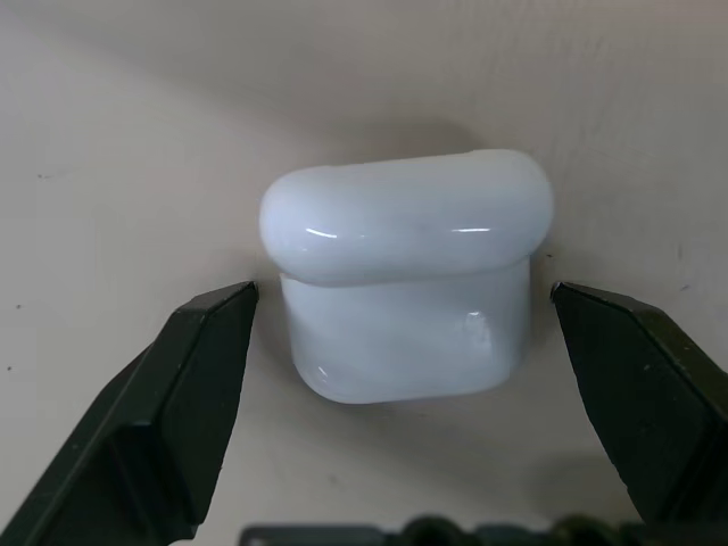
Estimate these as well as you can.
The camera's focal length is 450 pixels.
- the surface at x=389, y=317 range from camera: 8.5 cm
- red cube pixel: No red cube visible
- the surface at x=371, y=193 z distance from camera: 7.1 cm
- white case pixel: x=405, y=274
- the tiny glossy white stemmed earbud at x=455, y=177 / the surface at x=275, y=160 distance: Not visible
